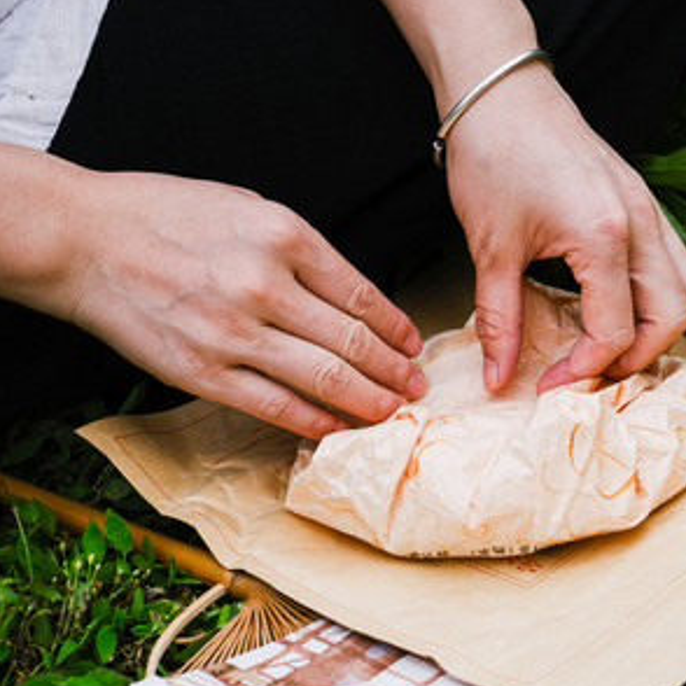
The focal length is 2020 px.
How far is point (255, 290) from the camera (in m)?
0.814
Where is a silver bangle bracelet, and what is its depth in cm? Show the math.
Position in the image: (474, 96)
Opposite edges: (432, 145), (540, 50)
Size in the image = sqrt((540 - 432)**2 + (145 - 50)**2) = 144 px
Actual size ~ 6.5 cm
Distance = focal length * actual size / size in the image = 2020 * 6.5 / 144 = 91.2 cm
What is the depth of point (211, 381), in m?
0.828
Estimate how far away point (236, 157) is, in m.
0.919
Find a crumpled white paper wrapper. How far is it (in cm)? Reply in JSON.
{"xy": [512, 449], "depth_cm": 83.7}
